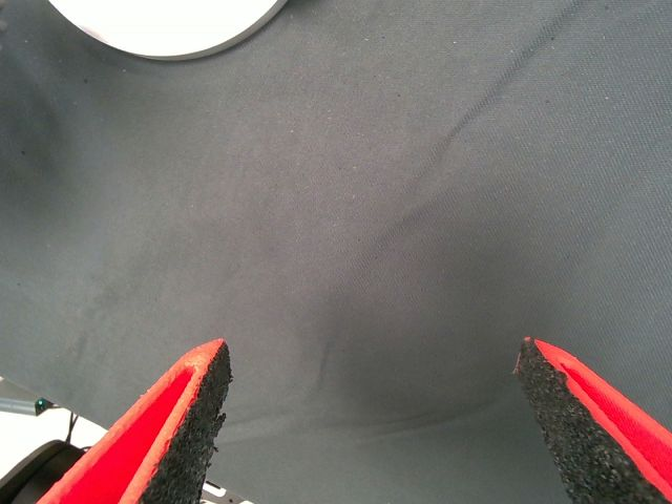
Distance from the spot at [214, 93] to the spot at [272, 448], in metres? Return JSON.
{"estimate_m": 0.173}

Please report the distance between the lens and the spot at [214, 93]. (Unit: metres) Return JSON.
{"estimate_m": 0.171}

Please determine whether the spot at [483, 62] is closer to the camera than the spot at [122, 234]. Return JSON.
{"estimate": true}

From the spot at [143, 428], how far is the spot at [182, 345], in metres? Return JSON.
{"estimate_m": 0.139}

What is the depth value of the spot at [272, 448], in metres? Return JSON.
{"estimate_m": 0.208}

Of the spot at [143, 428] and the spot at [606, 173], which lies nearer to the camera? Return JSON.
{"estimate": "spot at [143, 428]"}

What's the z-distance of the spot at [182, 345] from the camera, in metres? Return JSON.
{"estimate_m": 0.201}

Let me check the distance from the spot at [122, 234] to the spot at [483, 62]. (Unit: metres) Return JSON.
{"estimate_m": 0.176}

